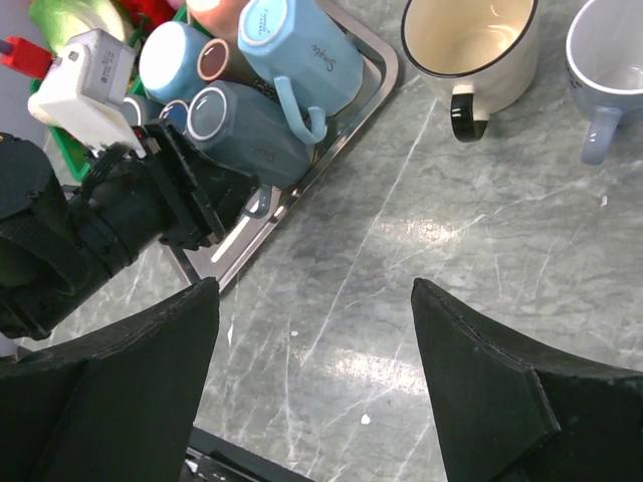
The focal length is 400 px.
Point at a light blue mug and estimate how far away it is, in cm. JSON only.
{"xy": [302, 55], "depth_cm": 32.4}
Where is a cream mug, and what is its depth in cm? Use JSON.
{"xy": [470, 45], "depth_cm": 33.9}
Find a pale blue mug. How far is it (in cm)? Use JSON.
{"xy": [608, 49], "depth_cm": 27.1}
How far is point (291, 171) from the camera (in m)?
0.394
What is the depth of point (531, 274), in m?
0.304
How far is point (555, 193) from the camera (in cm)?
30.1
